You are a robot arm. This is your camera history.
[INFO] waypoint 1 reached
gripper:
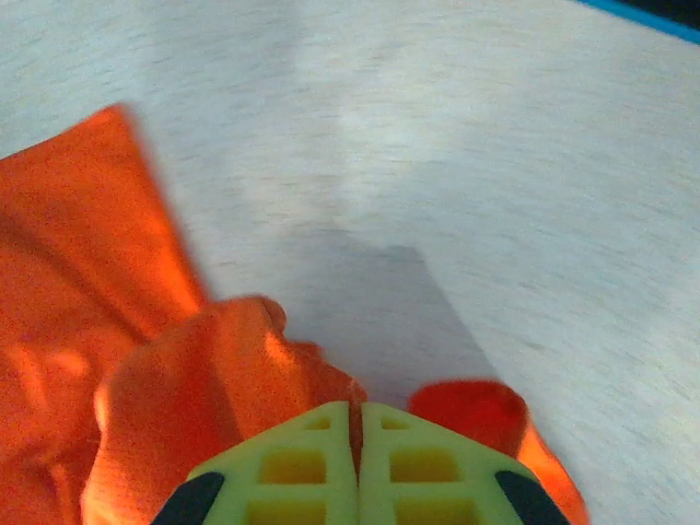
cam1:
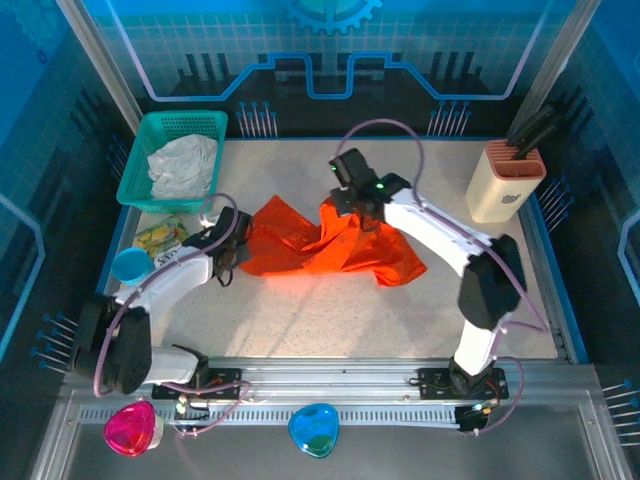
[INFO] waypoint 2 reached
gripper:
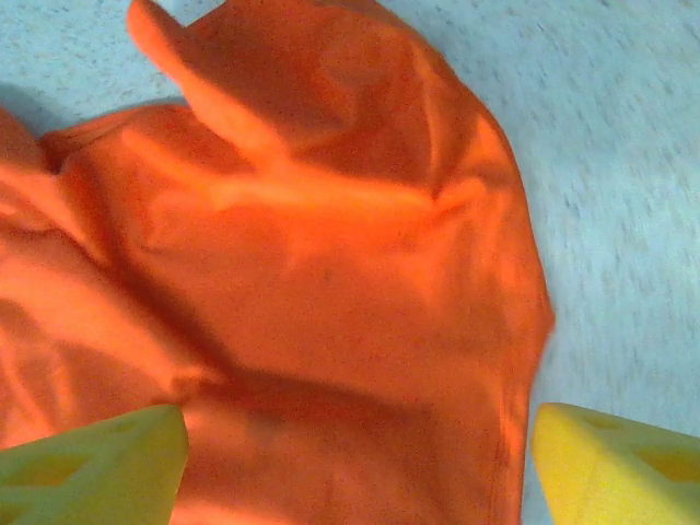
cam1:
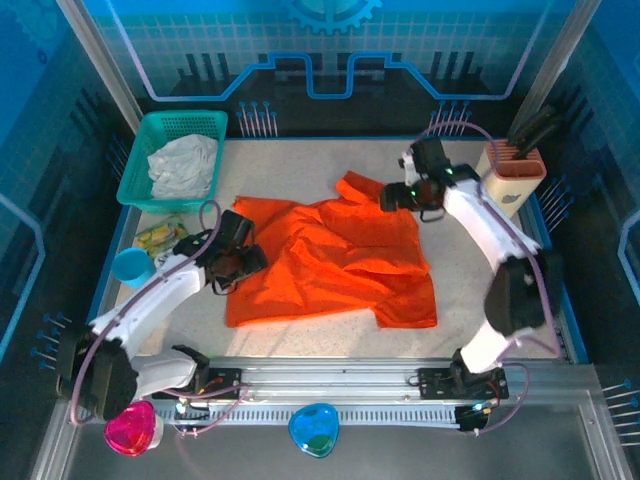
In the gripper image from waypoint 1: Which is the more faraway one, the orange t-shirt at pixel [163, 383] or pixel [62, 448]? Pixel [62, 448].
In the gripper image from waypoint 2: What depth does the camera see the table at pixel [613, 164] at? 22.9 centimetres.
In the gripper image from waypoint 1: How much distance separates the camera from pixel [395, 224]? 28.8 centimetres.
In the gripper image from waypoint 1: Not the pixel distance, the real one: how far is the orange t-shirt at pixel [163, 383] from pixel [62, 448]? 15.1 centimetres.
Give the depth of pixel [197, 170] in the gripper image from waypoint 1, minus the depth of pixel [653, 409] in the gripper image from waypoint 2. 6.6 centimetres.
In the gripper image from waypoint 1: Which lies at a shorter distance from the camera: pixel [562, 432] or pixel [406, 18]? Pixel [562, 432].
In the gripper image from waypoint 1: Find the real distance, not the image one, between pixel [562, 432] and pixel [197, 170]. 28.9 centimetres.
